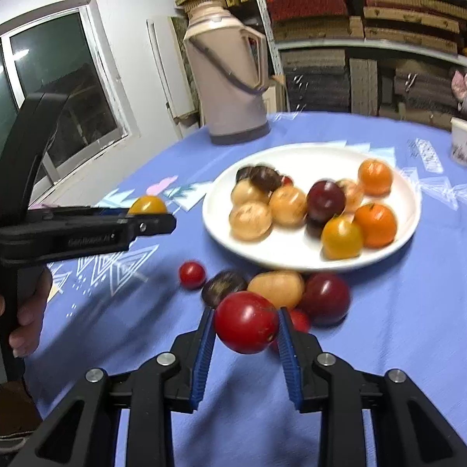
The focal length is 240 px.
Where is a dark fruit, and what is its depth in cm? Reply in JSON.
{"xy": [223, 284], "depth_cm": 20.3}
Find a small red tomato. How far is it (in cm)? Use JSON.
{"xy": [191, 275], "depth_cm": 22.5}
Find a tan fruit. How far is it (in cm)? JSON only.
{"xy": [277, 288], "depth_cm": 17.1}
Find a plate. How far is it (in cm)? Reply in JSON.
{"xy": [309, 154], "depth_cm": 34.6}
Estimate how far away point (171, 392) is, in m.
0.066
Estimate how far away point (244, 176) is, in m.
0.315
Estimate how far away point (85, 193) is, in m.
1.092
